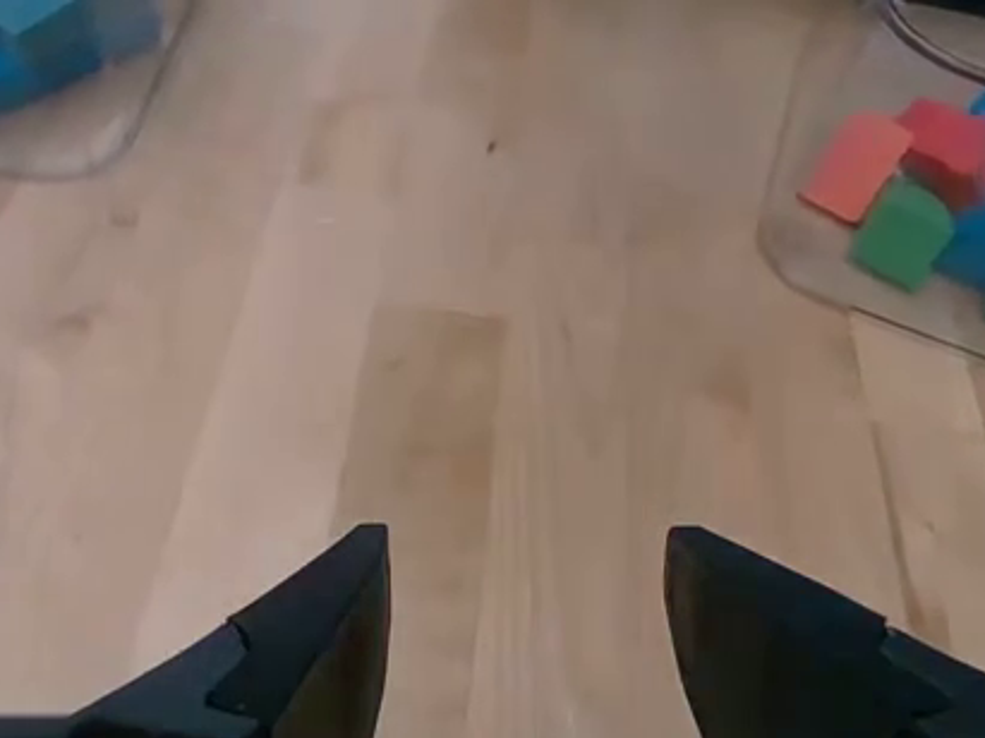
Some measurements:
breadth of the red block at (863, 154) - 0.029 metres.
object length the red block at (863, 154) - 0.045 metres.
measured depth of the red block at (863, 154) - 0.334 metres.
